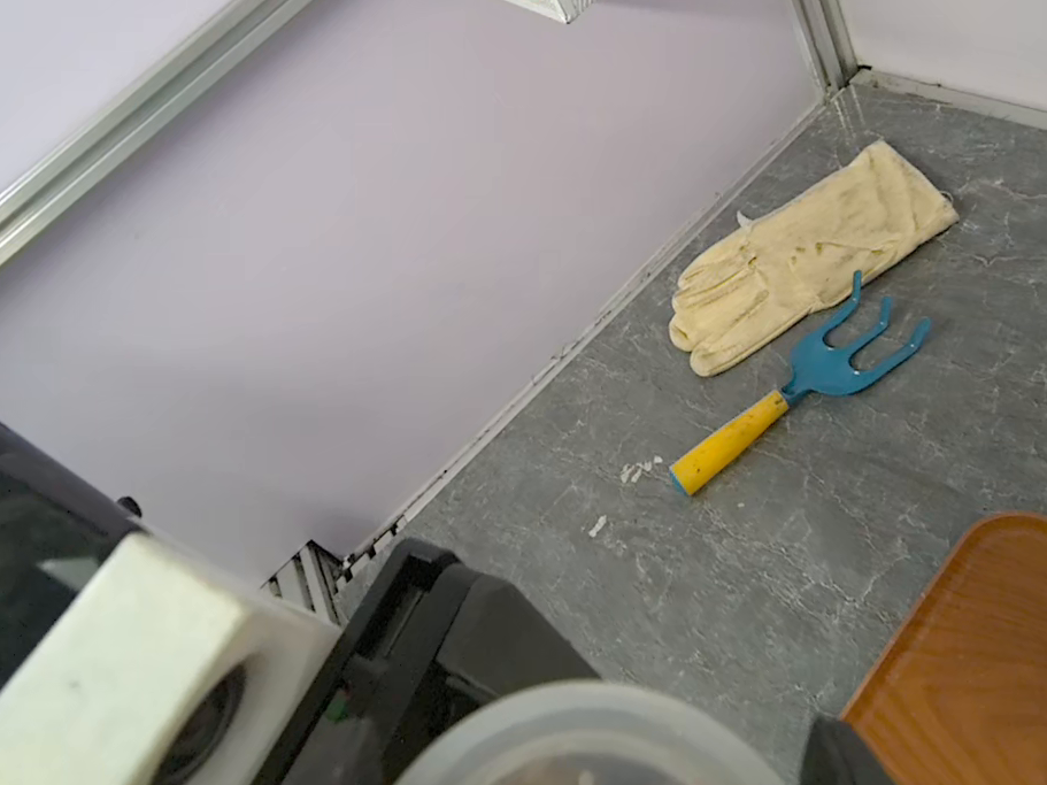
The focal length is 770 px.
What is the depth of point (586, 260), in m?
0.772
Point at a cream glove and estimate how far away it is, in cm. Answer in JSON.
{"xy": [870, 213], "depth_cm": 65.9}
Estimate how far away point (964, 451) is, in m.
0.505
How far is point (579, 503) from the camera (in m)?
0.636
